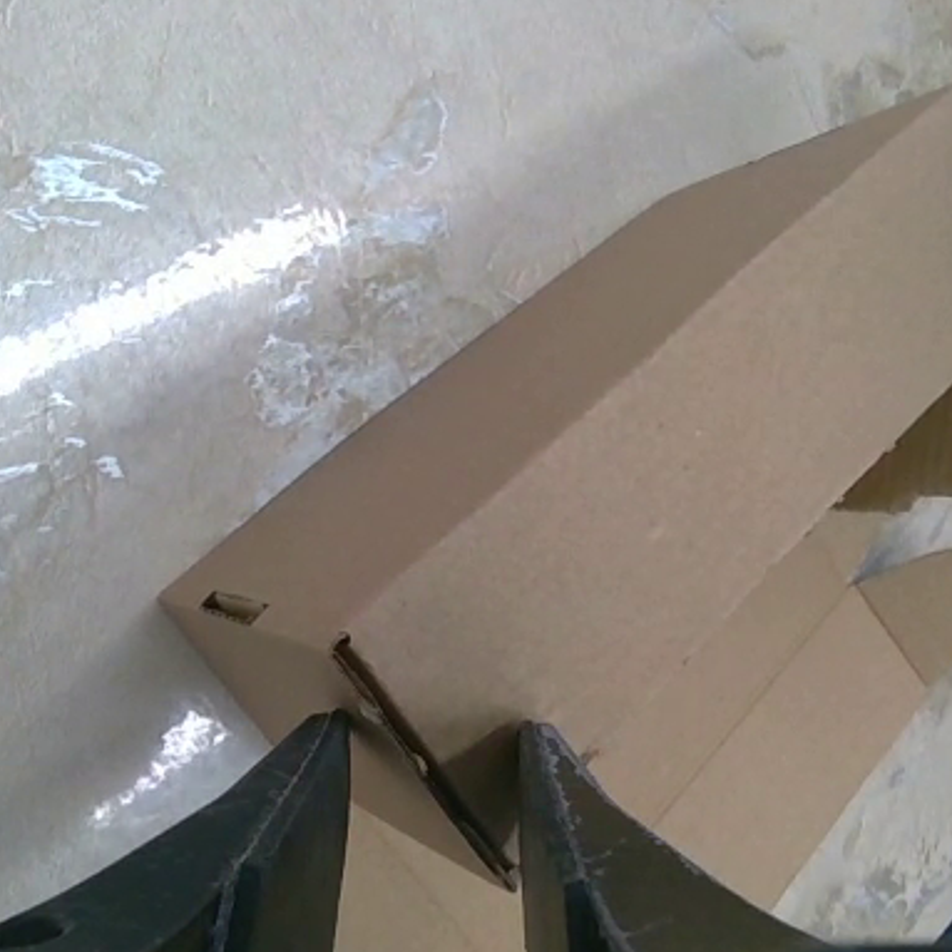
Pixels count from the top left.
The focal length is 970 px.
Report the distance the box located at 570,535 lies ahead of the fingertips along the gripper's heading.
Answer: 2.3 cm
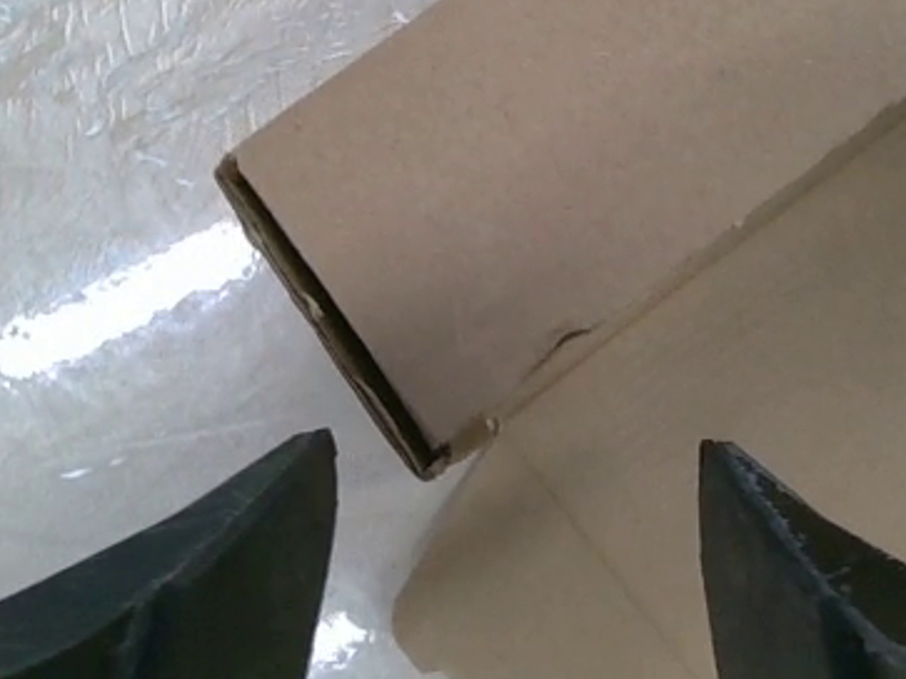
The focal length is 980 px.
Report the distance the thin cardboard located at 687,46 lies ahead of the fingertips along the gripper's heading.
[a] 1.0 cm
[b] 6.4 cm
[c] 1.9 cm
[d] 3.5 cm
Answer: d
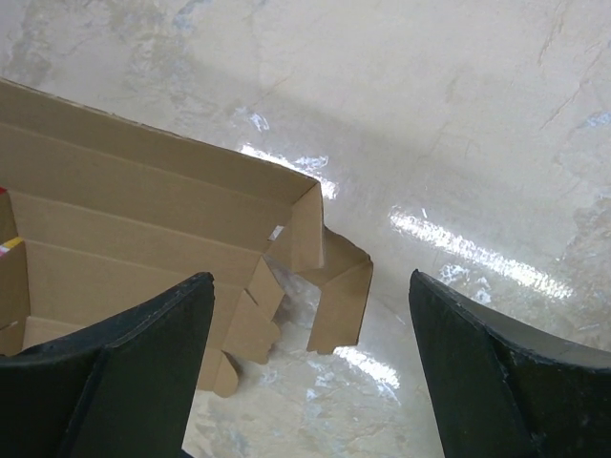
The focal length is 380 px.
Report the distance the cardboard located at 124,207 lies ahead of the fingertips along the gripper's heading.
[a] 19.0 cm
[b] 9.6 cm
Answer: b
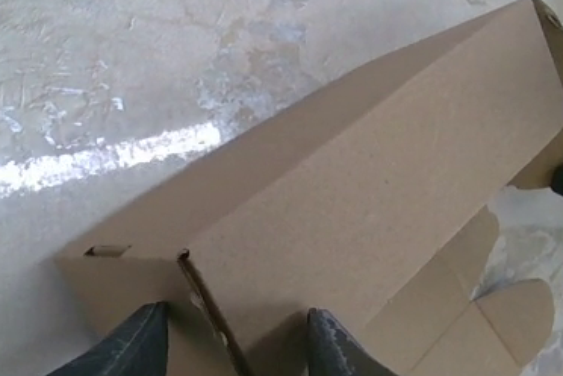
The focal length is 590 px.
Report the distance the box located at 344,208 lies ahead of the fingertips along the gripper's heading.
[a] 6.5 cm
[b] 1.4 cm
[c] 14.1 cm
[d] 3.0 cm
Answer: d
